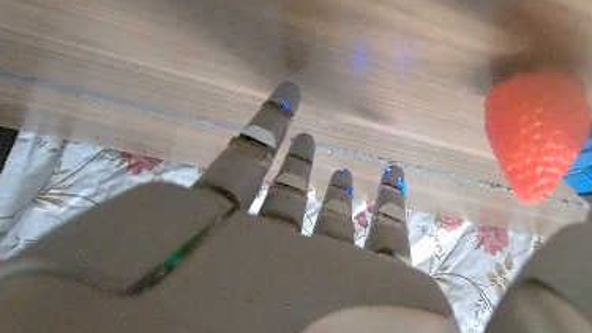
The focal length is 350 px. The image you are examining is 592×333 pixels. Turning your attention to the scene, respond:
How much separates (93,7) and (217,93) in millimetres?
78

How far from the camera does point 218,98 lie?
24.6 cm

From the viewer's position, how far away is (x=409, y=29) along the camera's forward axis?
12.3 cm

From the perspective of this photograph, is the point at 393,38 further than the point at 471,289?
No

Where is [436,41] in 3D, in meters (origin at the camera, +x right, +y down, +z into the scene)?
(0.054, -0.044, 0.125)

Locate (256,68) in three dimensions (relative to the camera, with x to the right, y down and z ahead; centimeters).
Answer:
(-1.8, -4.7, 18.9)

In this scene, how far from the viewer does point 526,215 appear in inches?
16.15

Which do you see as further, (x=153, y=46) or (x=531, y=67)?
(x=153, y=46)

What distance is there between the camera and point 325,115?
0.23 metres

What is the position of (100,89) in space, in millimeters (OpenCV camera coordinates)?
(-132, -51, 284)

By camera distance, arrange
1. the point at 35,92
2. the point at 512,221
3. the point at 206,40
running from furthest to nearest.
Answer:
the point at 512,221
the point at 35,92
the point at 206,40

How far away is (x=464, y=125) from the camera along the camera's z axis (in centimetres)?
19.0

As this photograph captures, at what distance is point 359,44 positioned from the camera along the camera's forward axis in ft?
0.47

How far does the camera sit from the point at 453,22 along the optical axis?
0.11 m

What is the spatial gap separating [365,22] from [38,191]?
560 mm

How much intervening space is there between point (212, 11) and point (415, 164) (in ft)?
0.68

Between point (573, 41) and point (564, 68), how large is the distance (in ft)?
0.06

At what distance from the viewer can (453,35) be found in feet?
0.39

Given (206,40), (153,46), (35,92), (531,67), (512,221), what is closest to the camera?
(531,67)

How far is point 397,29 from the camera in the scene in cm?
12.5

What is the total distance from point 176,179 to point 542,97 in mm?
514

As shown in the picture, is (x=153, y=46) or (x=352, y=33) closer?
(x=352, y=33)

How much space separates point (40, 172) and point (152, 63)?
16.88 inches
